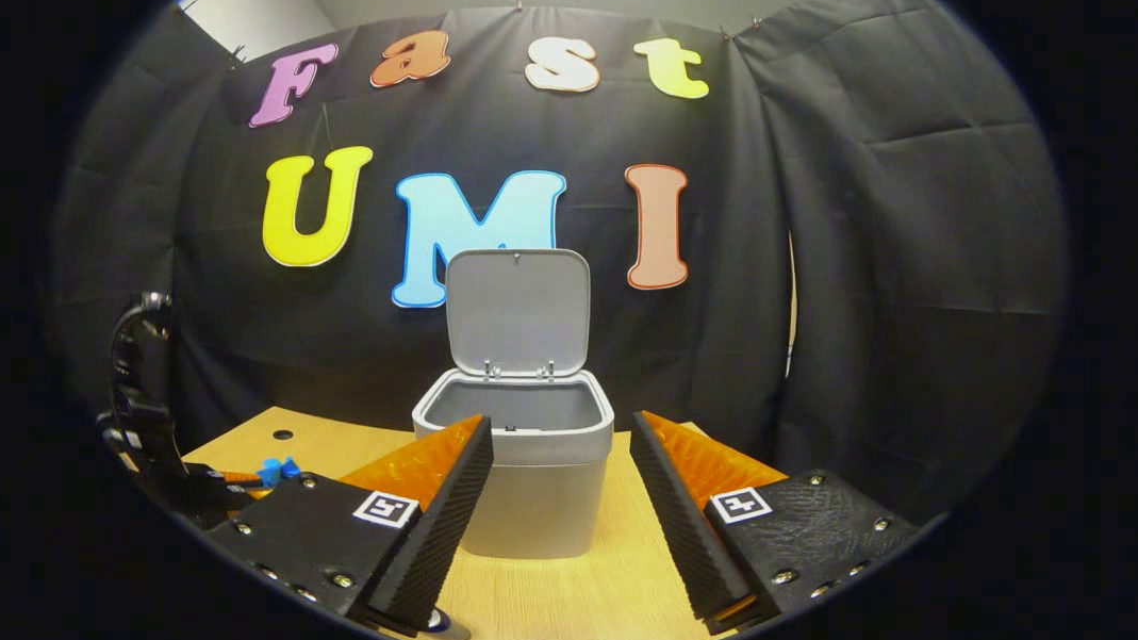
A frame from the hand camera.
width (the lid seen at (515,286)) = 188 mm.
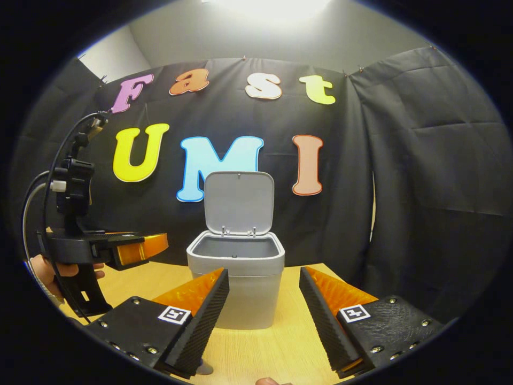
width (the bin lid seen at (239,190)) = 187 mm.
